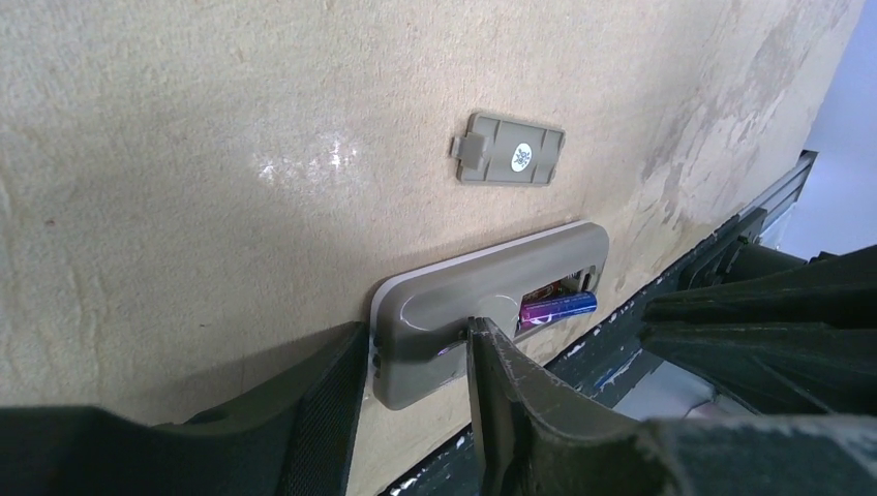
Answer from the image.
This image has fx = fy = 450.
(1) Please report the offset of the small grey lid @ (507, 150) from the fingertips as a signed x, y, z triple in centimeters along the camera axes x right, y down, z forward.
Solution: (3.0, -6.1, 1.4)
(2) What move, in centimeters along the camera axes (x right, y down, z forward), would bring the gripper's fingertips exactly to the purple battery?
Solution: (4.8, 0.1, 4.0)
